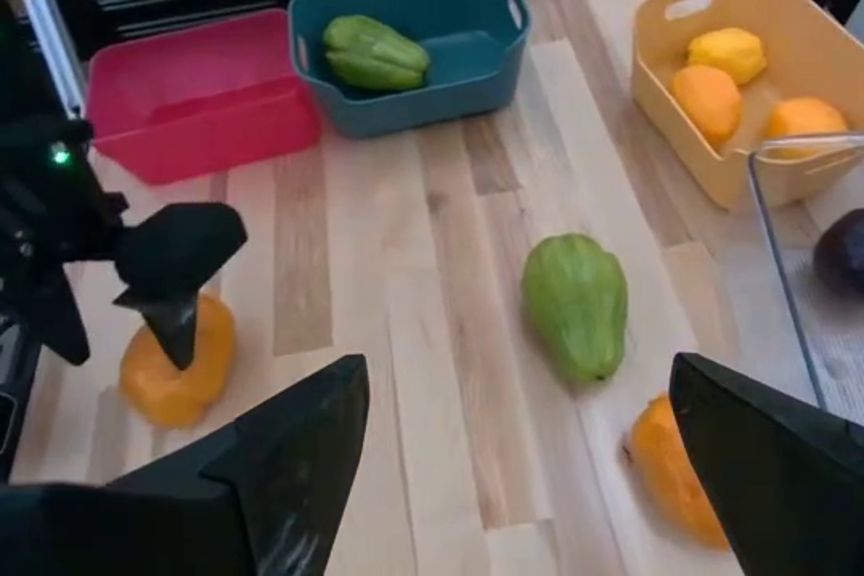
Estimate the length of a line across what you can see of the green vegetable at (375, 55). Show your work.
Actual size ≈ 9.7 cm
Endpoints: (325, 40), (425, 71)
Apparent size = √((425 - 325)² + (71 - 40)²) = 105 px
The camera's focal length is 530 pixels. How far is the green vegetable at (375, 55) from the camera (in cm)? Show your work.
Depth = focal length × actual size / apparent size = 530 × 9.7 / 105 = 49.0 cm
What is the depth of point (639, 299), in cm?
39.6
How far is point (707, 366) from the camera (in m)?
0.097
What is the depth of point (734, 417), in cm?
8.4
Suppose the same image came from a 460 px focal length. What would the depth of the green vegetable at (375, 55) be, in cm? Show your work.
Depth = focal length × actual size / apparent size = 460 × 9.7 / 105 = 42.5 cm
